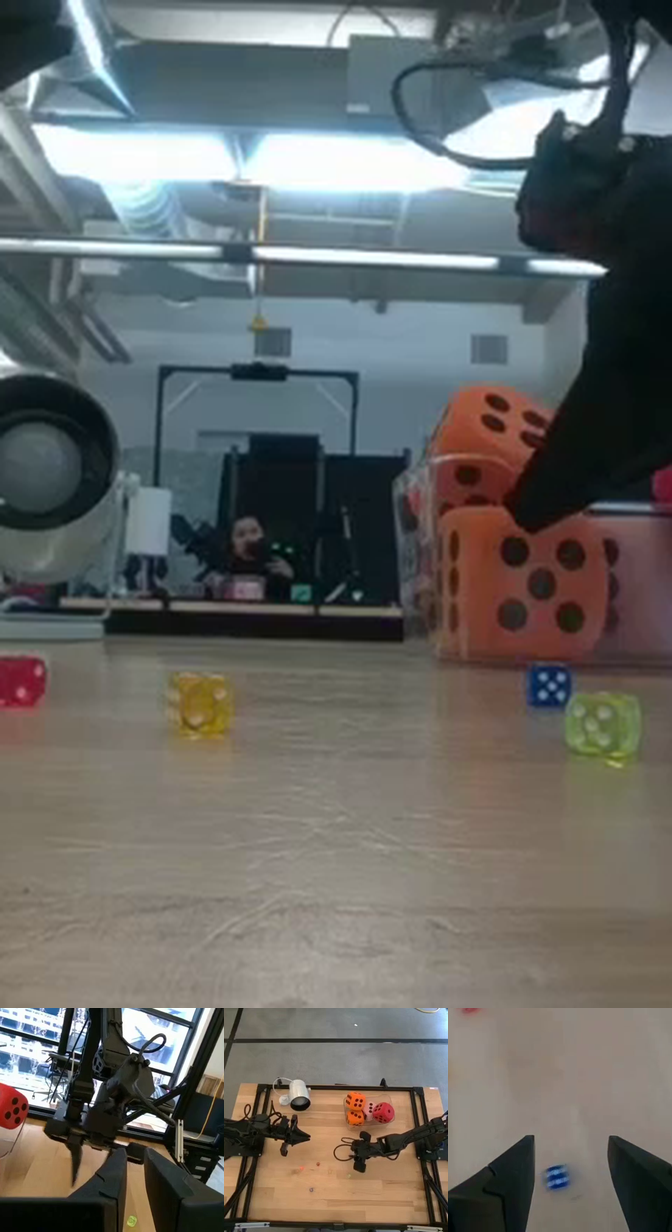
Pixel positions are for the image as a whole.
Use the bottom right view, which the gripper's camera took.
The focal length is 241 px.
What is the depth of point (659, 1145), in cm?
17.0
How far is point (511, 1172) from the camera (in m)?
0.069
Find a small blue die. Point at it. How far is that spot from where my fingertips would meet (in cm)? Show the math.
Where the fingertips would meet: pixel (575, 1146), depth ≈ 10.9 cm
Small blue die: pixel (555, 1178), depth ≈ 15.8 cm
Ahead = object depth - fingertip depth = 15.8 - 10.9 = 4.9 cm
Right of the fingertips ≈ -0.8 cm
Down from the fingertips ≈ 3.0 cm
Straight-line distance = √(ahead² + right² + down²) = √(4.9² + (-0.8)² + 3.0²) = 5.8 cm
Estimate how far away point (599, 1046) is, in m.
0.202
